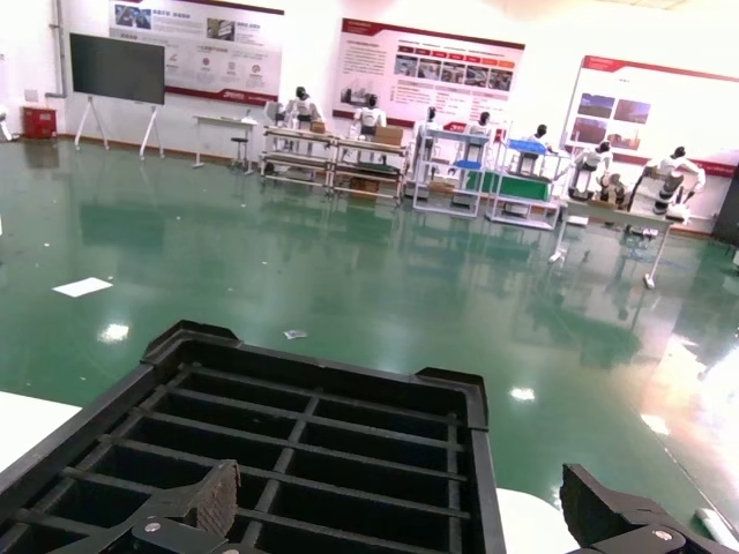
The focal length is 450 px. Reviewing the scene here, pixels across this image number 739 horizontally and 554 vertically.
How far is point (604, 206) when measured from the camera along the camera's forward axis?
4.088m

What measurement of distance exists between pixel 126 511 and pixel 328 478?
15.1 centimetres

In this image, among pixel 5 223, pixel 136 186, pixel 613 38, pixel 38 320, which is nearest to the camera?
pixel 38 320

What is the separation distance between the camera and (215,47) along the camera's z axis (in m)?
5.850

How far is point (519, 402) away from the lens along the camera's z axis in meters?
2.043

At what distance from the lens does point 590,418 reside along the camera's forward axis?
2008 millimetres

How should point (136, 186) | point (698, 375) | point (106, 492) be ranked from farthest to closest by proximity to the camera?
point (136, 186) > point (698, 375) > point (106, 492)

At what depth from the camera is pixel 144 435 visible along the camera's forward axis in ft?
1.305

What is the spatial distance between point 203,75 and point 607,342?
5760 mm

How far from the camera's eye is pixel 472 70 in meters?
5.685

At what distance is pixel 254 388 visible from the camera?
1.510ft

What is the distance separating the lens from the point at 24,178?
437.9 centimetres

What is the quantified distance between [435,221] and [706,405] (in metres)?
3.322

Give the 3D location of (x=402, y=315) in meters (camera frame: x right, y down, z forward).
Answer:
(0.181, 0.213, 2.703)

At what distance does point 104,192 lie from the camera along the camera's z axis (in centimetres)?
435.3

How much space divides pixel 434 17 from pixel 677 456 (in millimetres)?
5484

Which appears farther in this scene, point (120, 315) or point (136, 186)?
point (136, 186)

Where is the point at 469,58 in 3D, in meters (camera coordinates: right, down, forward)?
(1.224, -2.787, 5.649)

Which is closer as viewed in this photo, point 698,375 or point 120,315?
point 120,315

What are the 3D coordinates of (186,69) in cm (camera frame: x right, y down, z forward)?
(-245.3, -278.2, 593.4)

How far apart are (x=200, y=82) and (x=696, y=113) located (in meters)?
6.329

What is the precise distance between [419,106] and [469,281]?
3.291 metres

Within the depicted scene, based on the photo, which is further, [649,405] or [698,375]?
[698,375]
